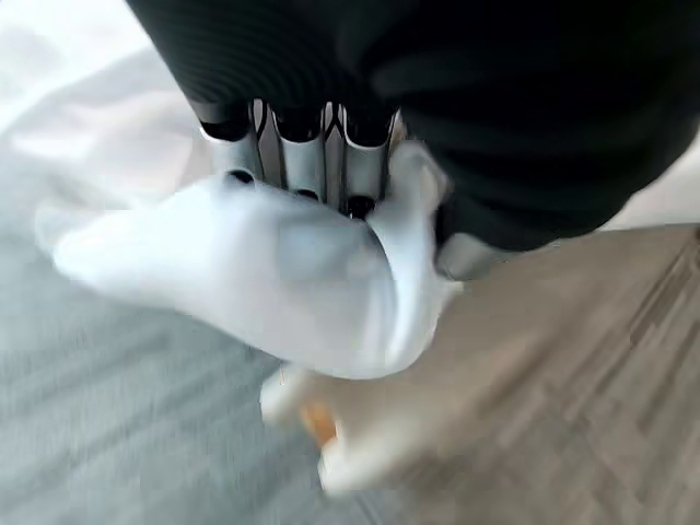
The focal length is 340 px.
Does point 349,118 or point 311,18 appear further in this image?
point 349,118

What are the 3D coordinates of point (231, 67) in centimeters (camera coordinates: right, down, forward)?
(-2.8, -4.7, 7.5)

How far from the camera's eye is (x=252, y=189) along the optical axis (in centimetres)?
12.7

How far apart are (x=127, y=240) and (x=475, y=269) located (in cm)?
13.6

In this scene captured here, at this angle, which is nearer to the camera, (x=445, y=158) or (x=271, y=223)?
(x=445, y=158)

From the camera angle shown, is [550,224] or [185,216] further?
[185,216]

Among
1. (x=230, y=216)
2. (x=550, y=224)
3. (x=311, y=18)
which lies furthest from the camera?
(x=230, y=216)

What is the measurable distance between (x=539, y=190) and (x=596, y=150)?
0.01m

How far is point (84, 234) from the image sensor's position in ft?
0.49

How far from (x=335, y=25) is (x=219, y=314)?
0.10 metres

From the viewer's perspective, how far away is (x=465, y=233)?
108mm

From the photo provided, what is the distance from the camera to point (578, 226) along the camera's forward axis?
8.5 cm

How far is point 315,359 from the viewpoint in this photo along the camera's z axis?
5.31 inches

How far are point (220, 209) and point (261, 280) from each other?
0.098 feet

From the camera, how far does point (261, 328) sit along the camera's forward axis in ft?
0.43

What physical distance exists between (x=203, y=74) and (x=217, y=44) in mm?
12

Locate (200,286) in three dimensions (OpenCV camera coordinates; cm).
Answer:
(-5.8, 0.1, 12.6)

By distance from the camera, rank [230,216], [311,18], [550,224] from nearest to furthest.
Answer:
[311,18] < [550,224] < [230,216]

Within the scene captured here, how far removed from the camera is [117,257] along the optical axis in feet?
0.45

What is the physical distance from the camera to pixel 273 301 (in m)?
0.13

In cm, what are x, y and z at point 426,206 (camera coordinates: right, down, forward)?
(2.5, -2.8, 12.4)

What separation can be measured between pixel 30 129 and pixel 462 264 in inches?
11.20

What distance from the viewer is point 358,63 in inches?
2.45
